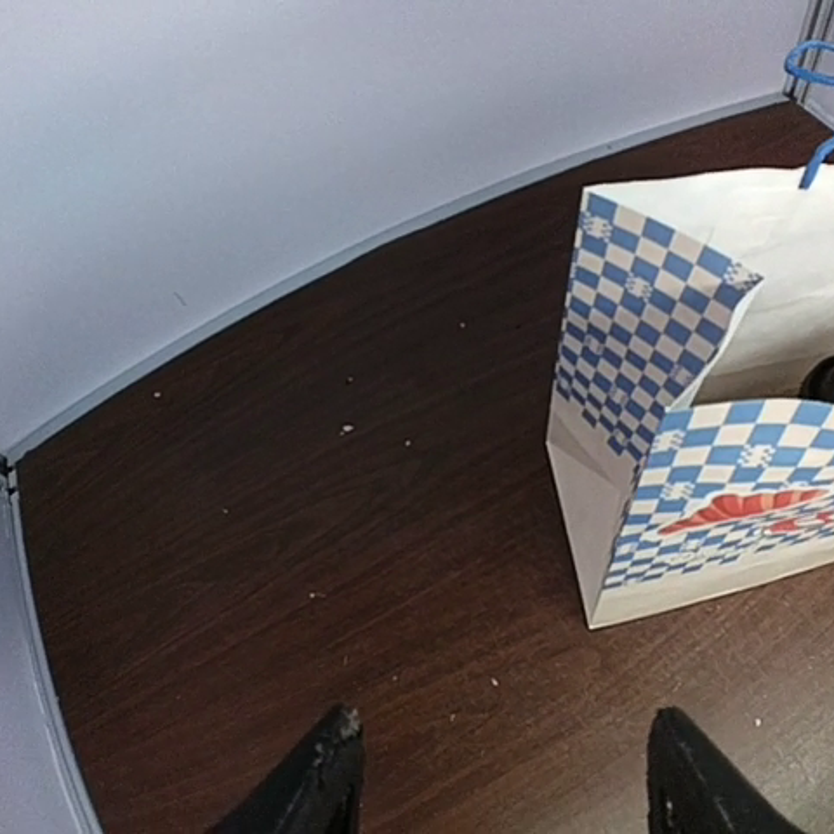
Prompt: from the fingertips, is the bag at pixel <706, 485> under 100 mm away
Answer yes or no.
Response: no

